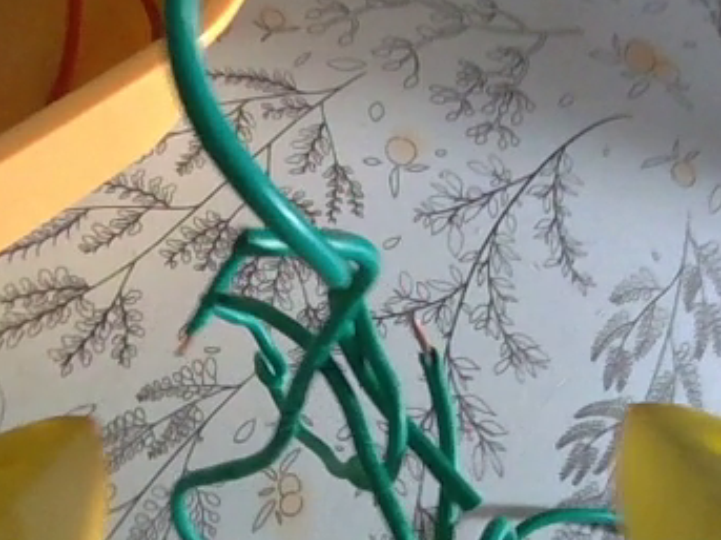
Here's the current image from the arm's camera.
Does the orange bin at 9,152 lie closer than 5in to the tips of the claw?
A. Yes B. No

A.

